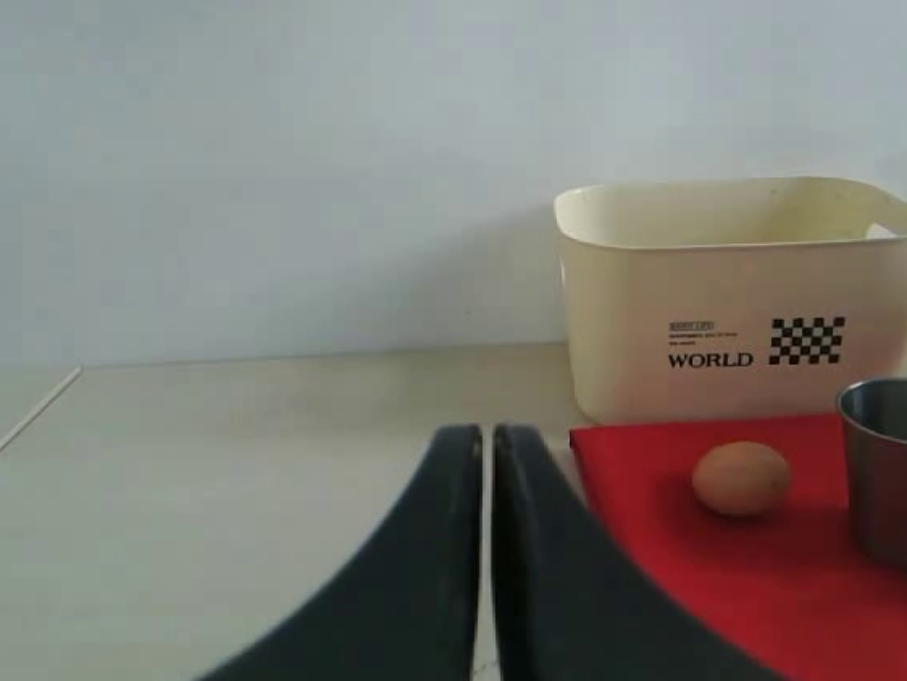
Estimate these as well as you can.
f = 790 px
The lateral move that lines the hand up with the red cloth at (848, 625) is 16.8 cm right.
To be aimed dead at the red cloth, I should move in my camera view down.
The red cloth is at a depth of 37.4 cm.
